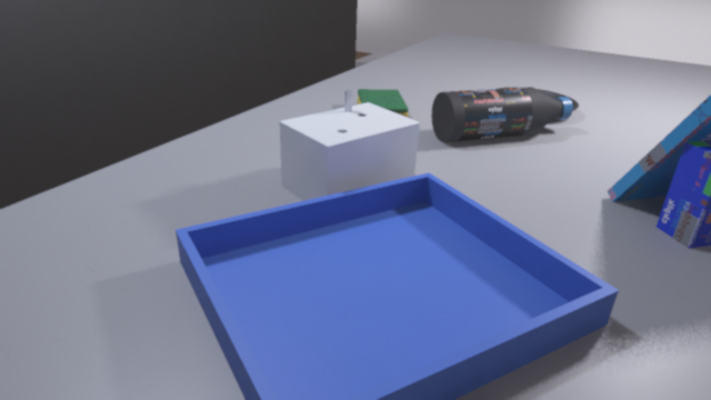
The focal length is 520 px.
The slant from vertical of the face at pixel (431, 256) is 90 degrees.
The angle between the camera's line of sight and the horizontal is 28 degrees.
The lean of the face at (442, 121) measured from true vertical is 0 degrees.
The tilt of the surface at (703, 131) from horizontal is 59 degrees.
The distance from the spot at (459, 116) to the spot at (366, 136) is 19.2 centimetres.
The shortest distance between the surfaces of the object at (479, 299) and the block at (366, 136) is 1.3 centimetres.
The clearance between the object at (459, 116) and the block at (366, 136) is 10.9 centimetres.
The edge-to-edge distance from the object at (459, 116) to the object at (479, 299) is 14.2 centimetres.
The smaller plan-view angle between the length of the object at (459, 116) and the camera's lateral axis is 18 degrees.
